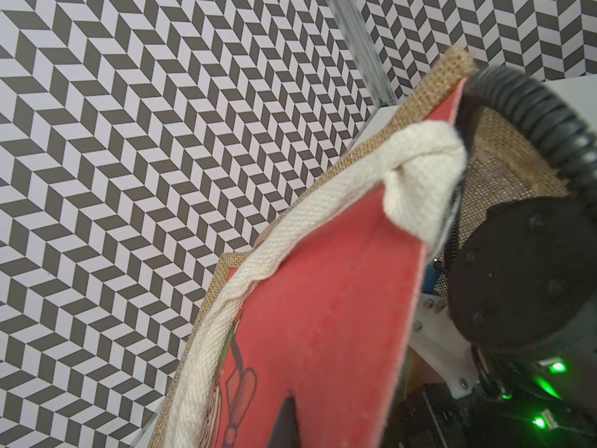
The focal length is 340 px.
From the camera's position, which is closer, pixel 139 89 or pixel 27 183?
pixel 27 183

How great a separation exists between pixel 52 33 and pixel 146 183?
0.184 metres

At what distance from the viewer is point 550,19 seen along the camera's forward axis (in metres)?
0.481

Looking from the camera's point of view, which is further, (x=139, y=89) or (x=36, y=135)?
(x=139, y=89)

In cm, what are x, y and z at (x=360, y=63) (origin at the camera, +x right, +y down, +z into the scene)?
(12.3, -29.8, 67.8)

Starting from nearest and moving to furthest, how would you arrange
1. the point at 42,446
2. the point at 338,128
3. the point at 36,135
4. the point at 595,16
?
the point at 36,135, the point at 42,446, the point at 595,16, the point at 338,128

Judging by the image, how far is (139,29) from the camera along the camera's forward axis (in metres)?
0.414

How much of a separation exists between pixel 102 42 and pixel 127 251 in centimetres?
24.3

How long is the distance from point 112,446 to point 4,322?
0.725ft

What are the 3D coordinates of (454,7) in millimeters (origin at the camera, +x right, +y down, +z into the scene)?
(240, -315, 535)

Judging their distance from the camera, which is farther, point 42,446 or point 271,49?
point 271,49

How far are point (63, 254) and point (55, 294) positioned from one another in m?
0.046

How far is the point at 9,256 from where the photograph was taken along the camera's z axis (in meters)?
0.362

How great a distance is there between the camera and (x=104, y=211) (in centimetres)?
41.9

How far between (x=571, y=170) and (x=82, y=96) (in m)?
0.459

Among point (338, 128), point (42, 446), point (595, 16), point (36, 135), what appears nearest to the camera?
point (36, 135)

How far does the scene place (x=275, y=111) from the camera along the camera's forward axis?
0.569m

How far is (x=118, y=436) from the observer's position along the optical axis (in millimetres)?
469

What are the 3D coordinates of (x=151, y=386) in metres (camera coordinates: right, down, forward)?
(-0.216, 0.222, 0.492)

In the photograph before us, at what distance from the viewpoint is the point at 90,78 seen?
388 millimetres

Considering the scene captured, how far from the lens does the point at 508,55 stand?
1.786 ft

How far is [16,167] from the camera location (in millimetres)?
354

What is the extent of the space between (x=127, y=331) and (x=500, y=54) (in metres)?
0.684
